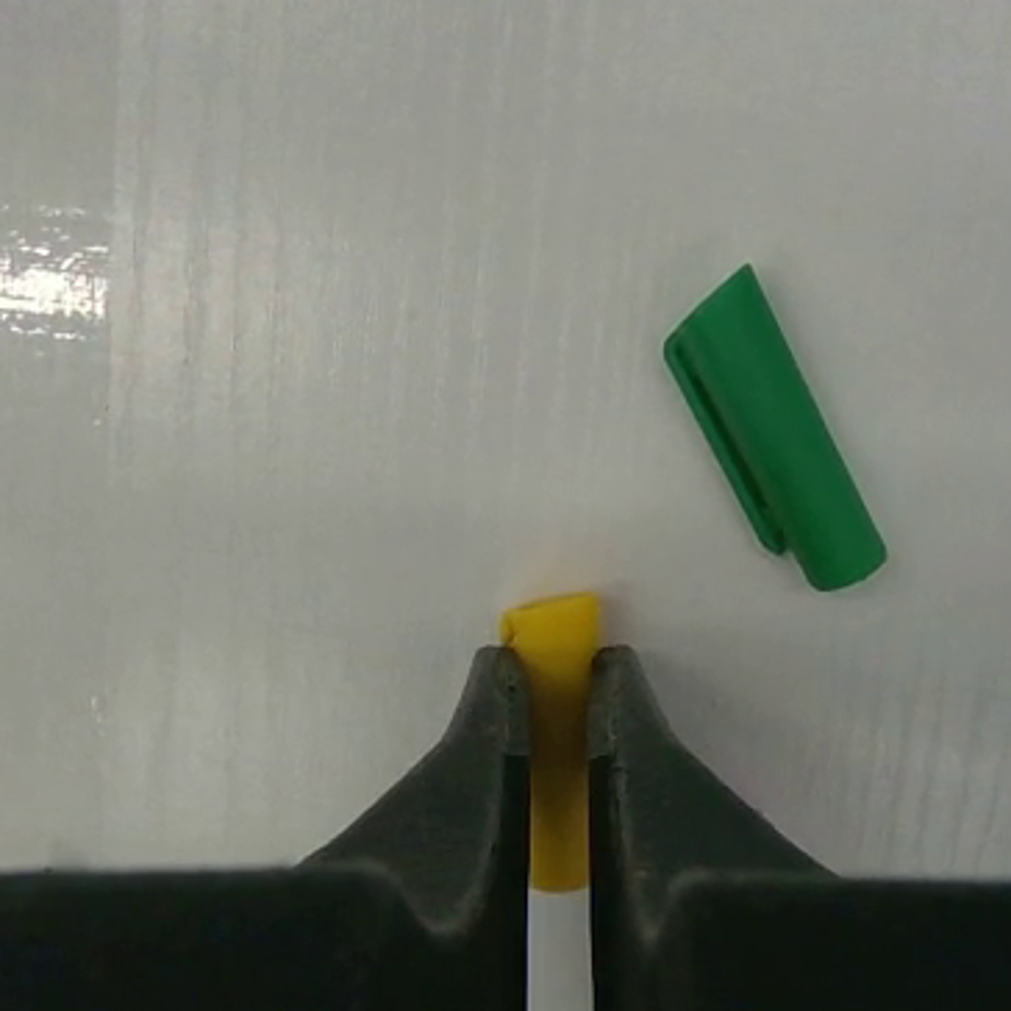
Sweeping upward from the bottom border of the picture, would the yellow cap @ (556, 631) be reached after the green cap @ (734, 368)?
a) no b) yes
a) no
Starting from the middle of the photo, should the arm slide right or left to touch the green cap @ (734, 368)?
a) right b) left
a) right
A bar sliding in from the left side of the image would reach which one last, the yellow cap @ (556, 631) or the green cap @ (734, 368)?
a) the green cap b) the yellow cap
a) the green cap
